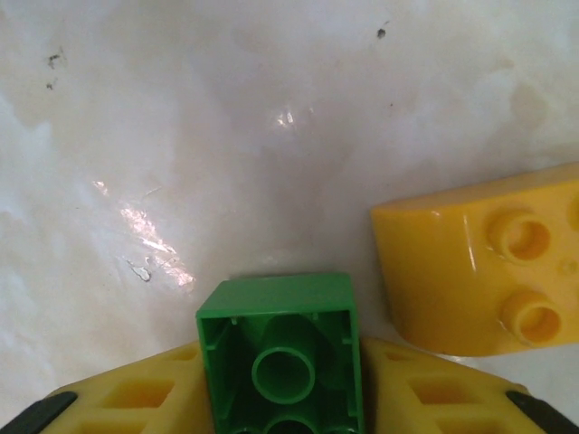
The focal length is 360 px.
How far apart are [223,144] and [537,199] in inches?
2.63

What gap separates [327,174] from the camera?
8.5 centimetres

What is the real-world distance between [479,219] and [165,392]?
69 millimetres

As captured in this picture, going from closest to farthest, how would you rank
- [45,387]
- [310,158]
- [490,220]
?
[490,220]
[310,158]
[45,387]

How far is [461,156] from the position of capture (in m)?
0.081

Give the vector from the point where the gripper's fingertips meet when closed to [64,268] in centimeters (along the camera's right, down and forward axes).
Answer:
(-6.3, -2.2, 0.5)

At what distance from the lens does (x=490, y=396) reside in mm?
62

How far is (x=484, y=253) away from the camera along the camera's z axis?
6.5cm

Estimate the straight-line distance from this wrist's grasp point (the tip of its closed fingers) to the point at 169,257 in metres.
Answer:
0.041

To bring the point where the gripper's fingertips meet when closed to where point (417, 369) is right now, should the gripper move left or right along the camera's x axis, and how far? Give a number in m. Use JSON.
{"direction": "right", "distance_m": 0.025}

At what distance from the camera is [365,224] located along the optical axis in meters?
0.087

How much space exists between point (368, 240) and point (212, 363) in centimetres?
4.5

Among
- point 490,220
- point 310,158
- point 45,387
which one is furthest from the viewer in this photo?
point 45,387

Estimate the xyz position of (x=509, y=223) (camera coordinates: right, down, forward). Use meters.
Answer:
(0.039, 0.001, 0.063)

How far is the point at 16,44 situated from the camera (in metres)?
0.088

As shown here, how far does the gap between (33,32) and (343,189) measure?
0.085 meters

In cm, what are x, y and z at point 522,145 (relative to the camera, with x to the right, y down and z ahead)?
(5.2, -1.7, 7.9)

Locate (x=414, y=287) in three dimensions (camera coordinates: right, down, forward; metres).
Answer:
(0.026, 0.014, 0.073)

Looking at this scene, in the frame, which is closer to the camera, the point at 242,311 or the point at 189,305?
the point at 242,311

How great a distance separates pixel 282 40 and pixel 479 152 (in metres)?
0.052

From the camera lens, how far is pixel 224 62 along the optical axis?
83 mm

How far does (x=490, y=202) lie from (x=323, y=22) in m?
0.052

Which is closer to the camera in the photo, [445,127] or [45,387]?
[445,127]

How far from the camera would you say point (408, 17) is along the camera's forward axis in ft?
0.253

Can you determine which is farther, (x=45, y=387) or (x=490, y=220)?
(x=45, y=387)

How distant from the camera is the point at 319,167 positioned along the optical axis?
8.5 centimetres
